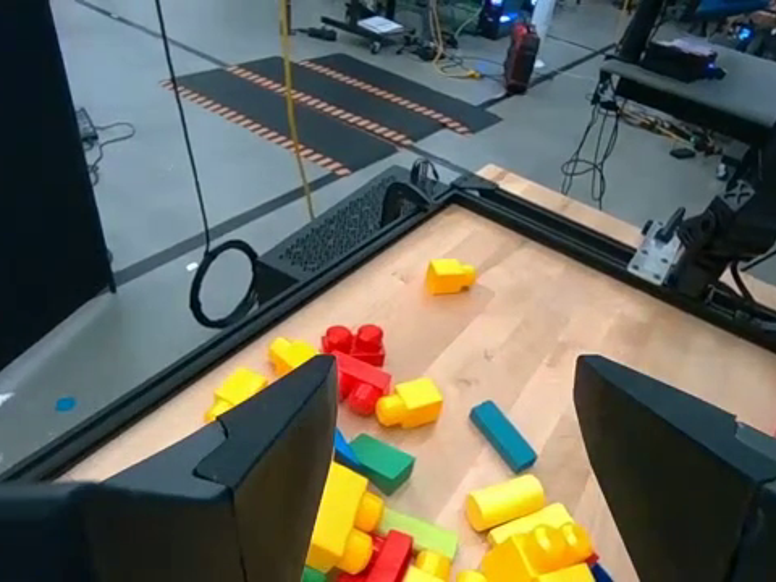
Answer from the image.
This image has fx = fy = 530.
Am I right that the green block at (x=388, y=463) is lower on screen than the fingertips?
yes
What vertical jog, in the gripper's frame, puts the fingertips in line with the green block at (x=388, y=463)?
22.7 cm down
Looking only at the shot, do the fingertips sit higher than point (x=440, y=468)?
yes
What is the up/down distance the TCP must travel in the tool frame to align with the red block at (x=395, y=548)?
24.0 cm down
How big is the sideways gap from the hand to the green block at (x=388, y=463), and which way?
2.8 cm left
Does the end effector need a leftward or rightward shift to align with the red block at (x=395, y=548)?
left
